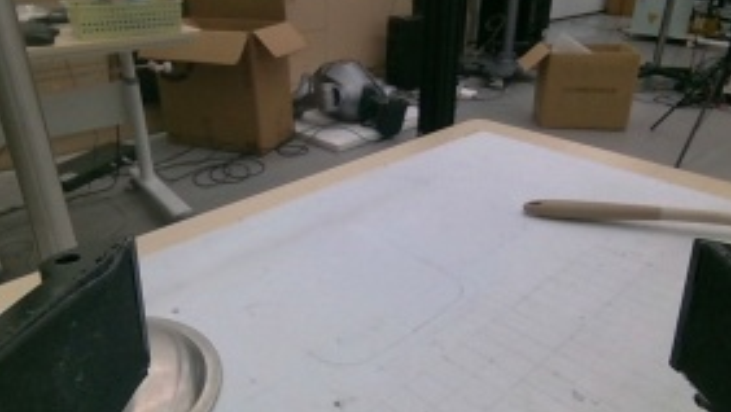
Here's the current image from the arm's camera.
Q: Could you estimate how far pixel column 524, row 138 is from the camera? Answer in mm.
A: 782
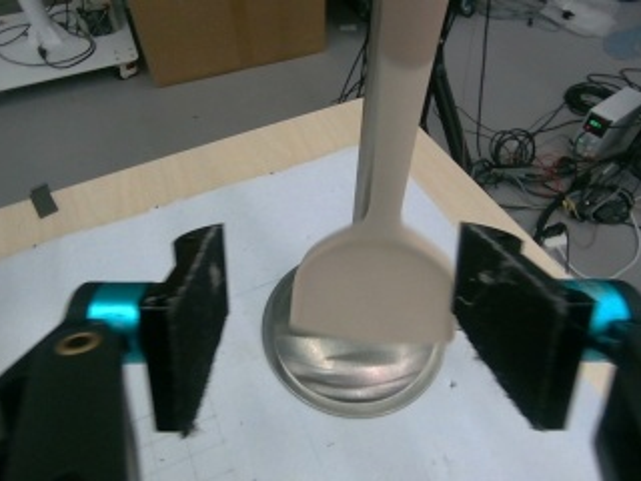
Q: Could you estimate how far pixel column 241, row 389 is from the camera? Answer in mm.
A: 326
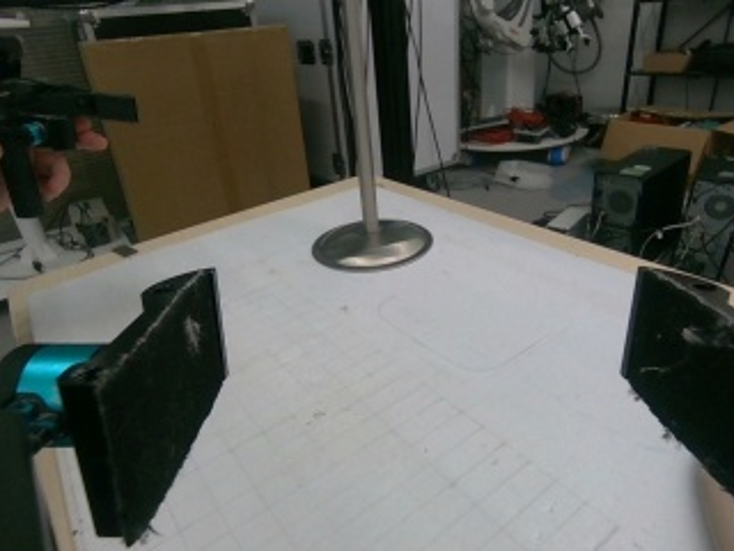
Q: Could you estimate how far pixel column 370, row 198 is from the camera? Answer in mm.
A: 587
